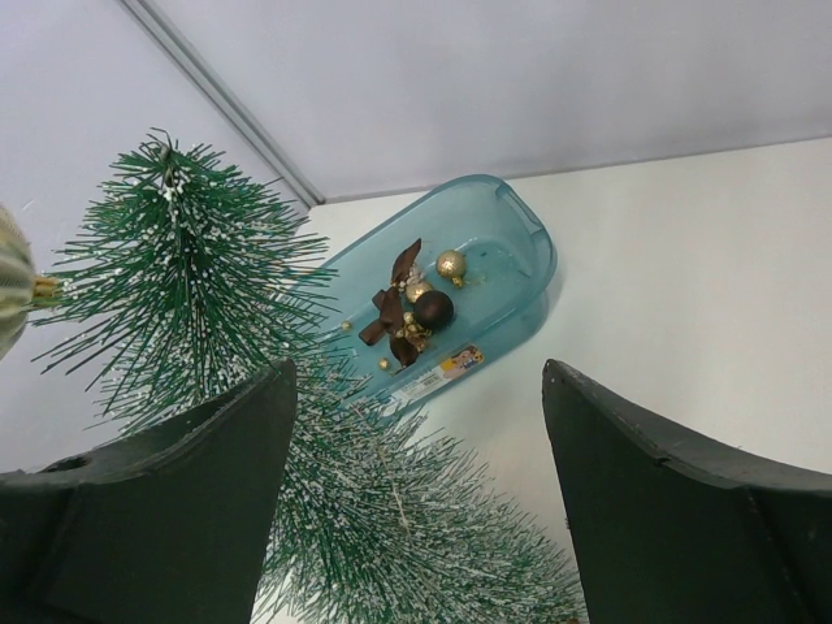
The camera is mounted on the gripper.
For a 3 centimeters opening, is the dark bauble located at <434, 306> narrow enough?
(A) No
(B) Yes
A
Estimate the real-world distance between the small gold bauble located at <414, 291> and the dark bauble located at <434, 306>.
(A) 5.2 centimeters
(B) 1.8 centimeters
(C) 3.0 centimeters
A
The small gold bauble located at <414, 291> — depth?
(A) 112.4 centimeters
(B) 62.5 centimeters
B
